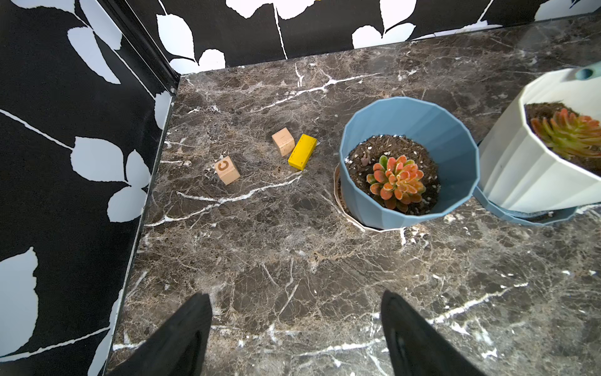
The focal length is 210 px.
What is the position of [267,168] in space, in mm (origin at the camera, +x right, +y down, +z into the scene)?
(-49, -24, 379)

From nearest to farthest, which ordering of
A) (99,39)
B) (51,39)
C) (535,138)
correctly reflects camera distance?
(535,138)
(51,39)
(99,39)

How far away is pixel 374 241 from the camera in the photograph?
12.10 inches

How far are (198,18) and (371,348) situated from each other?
61.0cm

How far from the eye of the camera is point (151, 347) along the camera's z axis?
0.062m

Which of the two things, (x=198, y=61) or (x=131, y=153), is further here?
(x=198, y=61)

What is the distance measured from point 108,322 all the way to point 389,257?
0.448 m

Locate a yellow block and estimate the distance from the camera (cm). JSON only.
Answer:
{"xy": [302, 156], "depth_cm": 36.2}

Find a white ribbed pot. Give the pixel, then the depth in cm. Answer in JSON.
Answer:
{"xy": [520, 176], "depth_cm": 23.9}

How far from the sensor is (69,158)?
1.016 feet

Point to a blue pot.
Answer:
(406,209)

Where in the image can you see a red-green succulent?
(568, 132)

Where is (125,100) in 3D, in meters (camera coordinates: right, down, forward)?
(-0.333, -0.150, 0.414)

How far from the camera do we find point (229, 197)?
14.36 inches

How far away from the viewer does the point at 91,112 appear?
13.65 inches

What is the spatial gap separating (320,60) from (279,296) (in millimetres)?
449

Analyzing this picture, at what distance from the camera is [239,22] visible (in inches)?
17.44

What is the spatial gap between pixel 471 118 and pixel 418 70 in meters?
0.137

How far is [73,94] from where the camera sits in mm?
323

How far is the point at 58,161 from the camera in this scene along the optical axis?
29.5 cm

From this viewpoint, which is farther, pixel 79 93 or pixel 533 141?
pixel 79 93
